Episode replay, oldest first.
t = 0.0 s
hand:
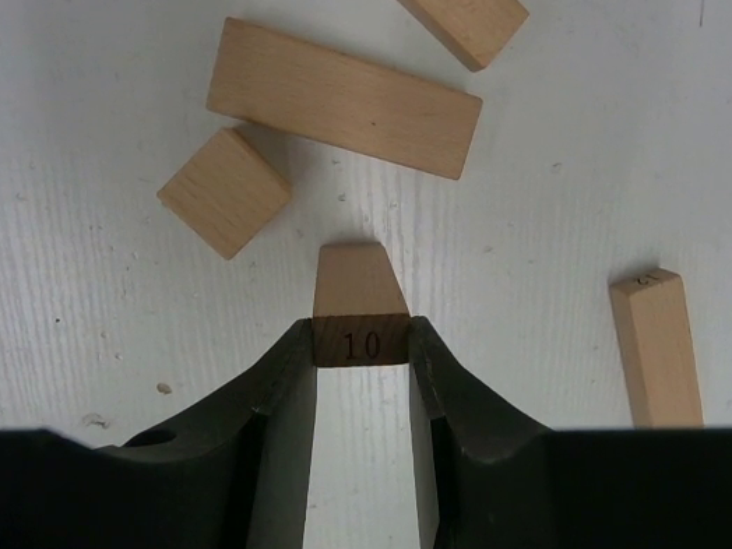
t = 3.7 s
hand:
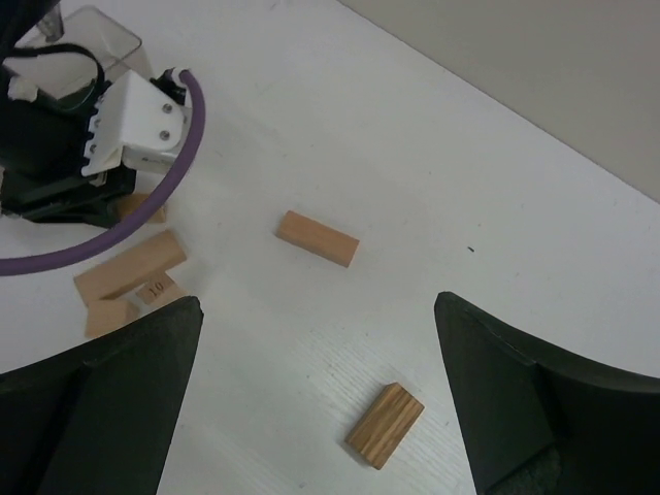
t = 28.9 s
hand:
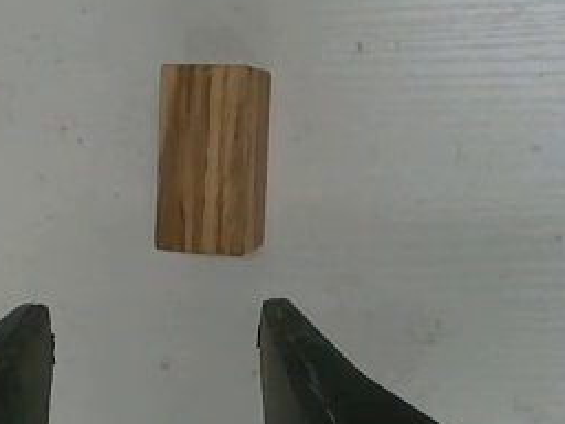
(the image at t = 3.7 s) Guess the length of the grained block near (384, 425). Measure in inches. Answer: It's 2.4 inches long.
